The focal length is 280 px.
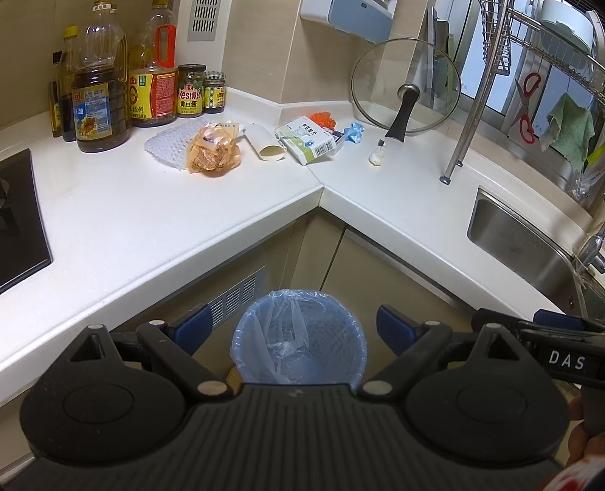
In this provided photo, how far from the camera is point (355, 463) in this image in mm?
38

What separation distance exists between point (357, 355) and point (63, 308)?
0.472 m

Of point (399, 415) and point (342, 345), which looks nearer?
point (399, 415)

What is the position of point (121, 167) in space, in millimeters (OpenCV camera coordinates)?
(-275, -114, 376)

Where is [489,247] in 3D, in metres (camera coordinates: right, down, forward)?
(0.577, 0.024, 0.691)

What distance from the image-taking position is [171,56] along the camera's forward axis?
44.3cm

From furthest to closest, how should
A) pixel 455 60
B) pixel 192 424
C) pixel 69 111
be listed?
pixel 455 60, pixel 69 111, pixel 192 424

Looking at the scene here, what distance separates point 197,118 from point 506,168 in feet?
2.939

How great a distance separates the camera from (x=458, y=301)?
37.2cm

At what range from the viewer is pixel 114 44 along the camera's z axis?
0.320 meters

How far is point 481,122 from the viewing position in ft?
2.393

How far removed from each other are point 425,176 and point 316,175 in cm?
28.8

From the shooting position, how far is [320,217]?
1.627 feet

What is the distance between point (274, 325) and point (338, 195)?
0.312 metres

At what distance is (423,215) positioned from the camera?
1.429 ft

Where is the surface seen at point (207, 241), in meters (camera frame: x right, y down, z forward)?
(-0.095, 0.002, 0.294)

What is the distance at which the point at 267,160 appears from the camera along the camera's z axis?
1.532 ft

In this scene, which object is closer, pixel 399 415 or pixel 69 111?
pixel 399 415

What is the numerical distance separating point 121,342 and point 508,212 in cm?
87.3

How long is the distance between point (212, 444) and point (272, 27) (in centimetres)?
67.0

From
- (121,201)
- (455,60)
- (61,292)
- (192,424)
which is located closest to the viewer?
(192,424)

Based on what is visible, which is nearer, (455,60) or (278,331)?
(278,331)

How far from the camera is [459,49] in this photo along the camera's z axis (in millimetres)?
712
